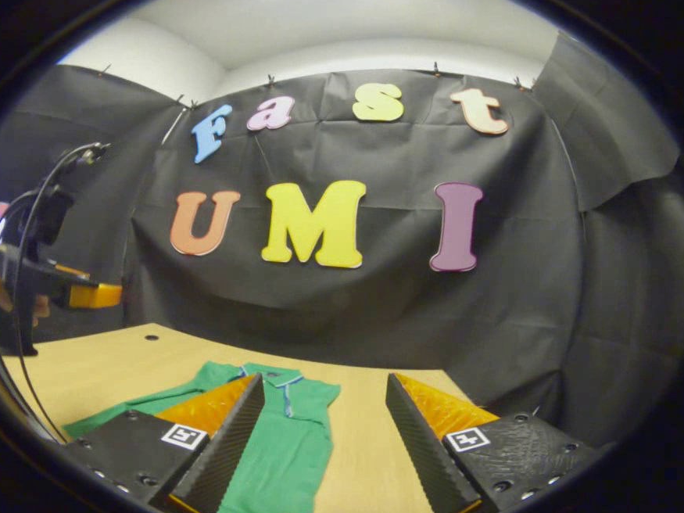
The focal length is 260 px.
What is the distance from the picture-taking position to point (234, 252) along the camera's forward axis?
828 mm

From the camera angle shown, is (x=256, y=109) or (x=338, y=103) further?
(x=256, y=109)

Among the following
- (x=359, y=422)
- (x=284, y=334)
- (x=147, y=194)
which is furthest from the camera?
(x=147, y=194)

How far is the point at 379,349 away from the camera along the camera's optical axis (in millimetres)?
748

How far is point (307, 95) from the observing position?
87.4cm

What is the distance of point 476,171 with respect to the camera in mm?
687

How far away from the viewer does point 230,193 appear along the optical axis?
2.890 feet

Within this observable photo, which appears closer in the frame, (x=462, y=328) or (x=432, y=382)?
(x=432, y=382)

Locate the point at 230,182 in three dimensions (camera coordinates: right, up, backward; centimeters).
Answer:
(-43.9, 34.2, -89.1)

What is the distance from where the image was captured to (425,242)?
0.711 metres

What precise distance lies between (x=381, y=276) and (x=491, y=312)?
0.372 metres

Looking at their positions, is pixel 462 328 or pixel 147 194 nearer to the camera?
pixel 462 328

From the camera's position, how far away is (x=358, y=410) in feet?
1.494

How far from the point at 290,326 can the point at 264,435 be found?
481mm

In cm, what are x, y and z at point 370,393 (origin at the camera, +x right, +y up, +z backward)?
(7.8, -39.3, -54.3)

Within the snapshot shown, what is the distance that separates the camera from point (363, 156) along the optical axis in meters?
0.796

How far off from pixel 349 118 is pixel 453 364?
1056 millimetres

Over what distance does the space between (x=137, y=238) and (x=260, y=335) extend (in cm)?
77.7

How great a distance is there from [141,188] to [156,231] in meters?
0.326

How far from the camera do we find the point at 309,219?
0.800 m

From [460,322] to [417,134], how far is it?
2.396 ft

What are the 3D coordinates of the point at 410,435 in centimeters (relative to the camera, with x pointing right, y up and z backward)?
(3.5, -9.6, -8.7)

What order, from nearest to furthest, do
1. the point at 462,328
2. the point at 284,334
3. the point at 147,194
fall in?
the point at 462,328, the point at 284,334, the point at 147,194
